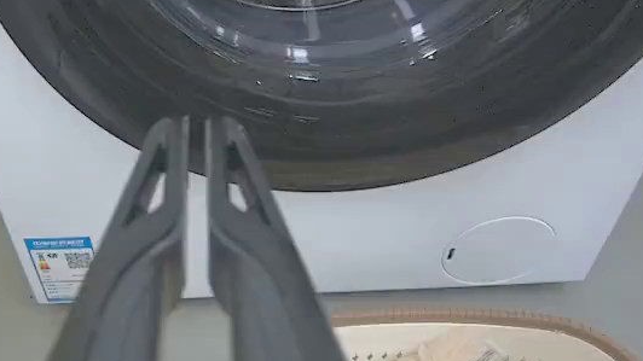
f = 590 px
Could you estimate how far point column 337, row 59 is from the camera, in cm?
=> 48.2
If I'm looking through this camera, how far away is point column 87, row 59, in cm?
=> 40.1
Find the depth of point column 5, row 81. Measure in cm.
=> 43.2
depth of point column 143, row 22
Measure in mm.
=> 411
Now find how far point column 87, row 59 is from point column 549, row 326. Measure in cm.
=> 42.6
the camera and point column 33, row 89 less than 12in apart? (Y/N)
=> N
